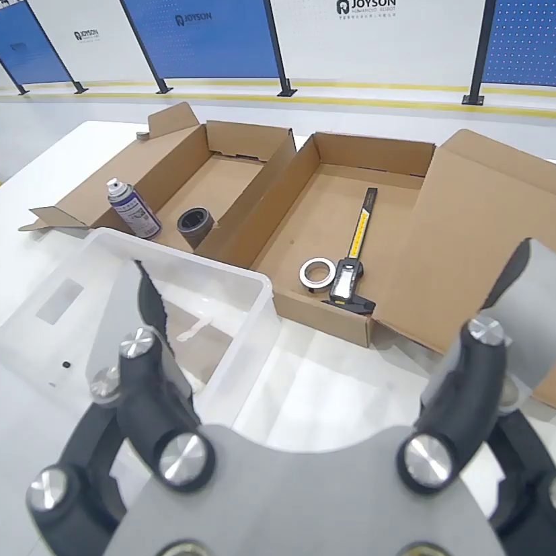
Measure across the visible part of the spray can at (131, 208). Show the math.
Physical size ≈ 11.4 cm
Opposite edges: (109, 181), (154, 236)
Size in the image = √((154 - 109)² + (236 - 181)²) = 71 px
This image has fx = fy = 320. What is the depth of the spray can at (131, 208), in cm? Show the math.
Depth = focal length · physical size / size in the image = 320 · 11.4 / 71 = 51.4 cm
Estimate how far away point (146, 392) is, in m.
0.071
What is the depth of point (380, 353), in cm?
36.8
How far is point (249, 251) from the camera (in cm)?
47.2
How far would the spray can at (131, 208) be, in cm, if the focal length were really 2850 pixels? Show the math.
Depth = focal length · physical size / size in the image = 2850 · 11.4 / 71 = 457.6 cm
